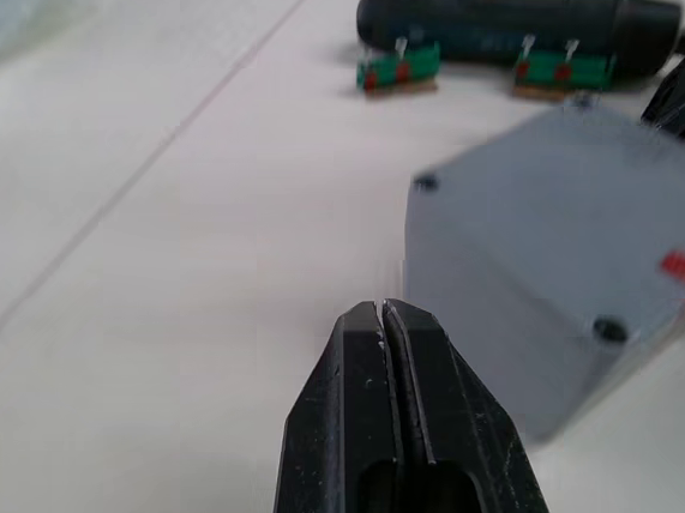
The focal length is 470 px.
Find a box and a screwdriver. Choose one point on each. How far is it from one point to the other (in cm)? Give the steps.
Box: pixel (524, 266), depth ≈ 11.5 cm
Screwdriver: pixel (515, 22), depth ≈ 24.8 cm
Difference in the image plane ≈ 14.4 cm
Depth difference = 24.8 − 11.5 = 13.3 cm
Total distance = √(difference in the image plane² + depth difference²) = √(14.4² + 13.3²) = 19.6 cm
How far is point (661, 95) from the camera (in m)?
0.168
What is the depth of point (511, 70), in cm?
27.0
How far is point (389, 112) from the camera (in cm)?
25.2
